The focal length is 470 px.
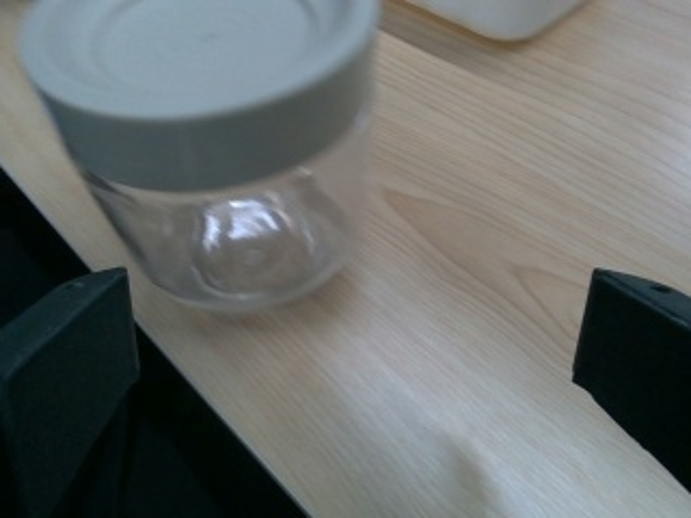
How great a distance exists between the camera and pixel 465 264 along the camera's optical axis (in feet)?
0.551

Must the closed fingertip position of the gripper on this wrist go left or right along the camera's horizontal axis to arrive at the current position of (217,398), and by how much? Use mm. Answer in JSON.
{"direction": "left", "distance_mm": 39}

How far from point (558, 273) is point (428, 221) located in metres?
0.048

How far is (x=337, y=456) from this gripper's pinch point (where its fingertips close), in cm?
5.1

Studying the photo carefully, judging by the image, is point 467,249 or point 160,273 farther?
point 467,249

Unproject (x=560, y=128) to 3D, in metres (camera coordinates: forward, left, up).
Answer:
(0.211, -0.093, 0.057)

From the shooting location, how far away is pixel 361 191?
0.187 meters

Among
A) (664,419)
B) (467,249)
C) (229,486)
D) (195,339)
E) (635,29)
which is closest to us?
(664,419)

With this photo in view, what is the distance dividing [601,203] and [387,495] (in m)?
0.135

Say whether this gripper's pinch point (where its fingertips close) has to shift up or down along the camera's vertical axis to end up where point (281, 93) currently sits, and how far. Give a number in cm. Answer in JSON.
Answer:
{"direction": "up", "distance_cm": 3.6}

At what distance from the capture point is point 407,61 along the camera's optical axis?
0.239 meters

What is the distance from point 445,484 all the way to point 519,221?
99mm

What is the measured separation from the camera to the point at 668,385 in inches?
2.94

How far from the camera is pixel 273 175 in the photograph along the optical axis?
0.093 meters

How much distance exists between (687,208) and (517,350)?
9.6 centimetres

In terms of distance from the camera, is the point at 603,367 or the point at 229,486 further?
the point at 229,486

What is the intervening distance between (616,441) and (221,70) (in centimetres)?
14.1

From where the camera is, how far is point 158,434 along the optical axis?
0.134m

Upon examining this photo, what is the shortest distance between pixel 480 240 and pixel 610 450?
0.076 m

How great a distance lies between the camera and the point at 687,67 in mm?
238

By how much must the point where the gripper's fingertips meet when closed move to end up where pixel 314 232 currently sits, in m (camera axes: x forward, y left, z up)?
(0.062, 0.013, 0.016)

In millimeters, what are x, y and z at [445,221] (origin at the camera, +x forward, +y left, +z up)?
(179, -37, 14)

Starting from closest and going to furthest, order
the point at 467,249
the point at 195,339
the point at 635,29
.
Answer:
1. the point at 195,339
2. the point at 467,249
3. the point at 635,29

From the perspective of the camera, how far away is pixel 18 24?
259mm

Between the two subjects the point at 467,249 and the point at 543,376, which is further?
the point at 467,249

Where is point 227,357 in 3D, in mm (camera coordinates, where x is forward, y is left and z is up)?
(145, 37, -31)

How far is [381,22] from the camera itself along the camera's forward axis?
10.23 inches
